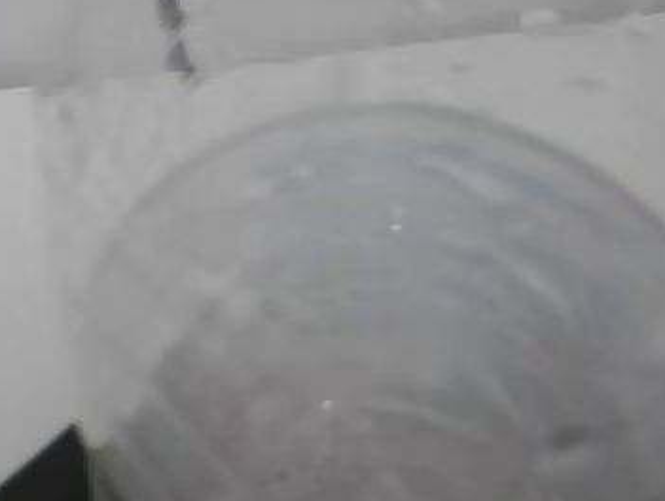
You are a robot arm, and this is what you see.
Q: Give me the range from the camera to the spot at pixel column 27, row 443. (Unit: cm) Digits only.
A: 23.0
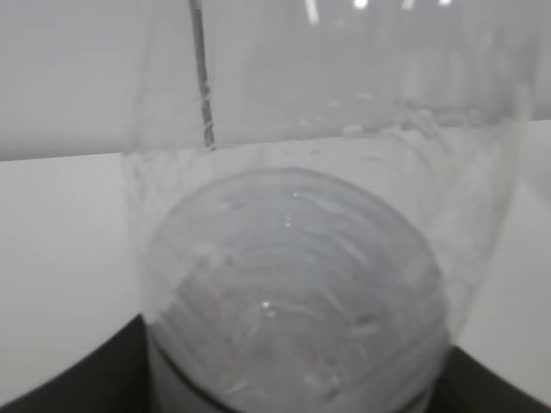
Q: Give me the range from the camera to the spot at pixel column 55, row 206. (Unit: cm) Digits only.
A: 29.5
